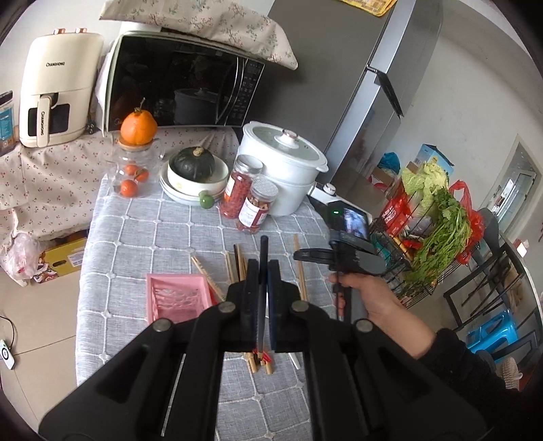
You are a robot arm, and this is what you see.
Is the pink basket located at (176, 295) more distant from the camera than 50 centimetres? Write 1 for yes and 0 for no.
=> 0
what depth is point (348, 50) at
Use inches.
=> about 19.8 inches
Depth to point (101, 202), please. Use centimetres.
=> about 37.8 centimetres
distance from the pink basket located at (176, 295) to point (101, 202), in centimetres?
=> about 31.5 centimetres
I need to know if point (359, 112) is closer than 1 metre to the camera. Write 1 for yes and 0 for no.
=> 1
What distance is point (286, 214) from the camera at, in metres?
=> about 0.564 metres
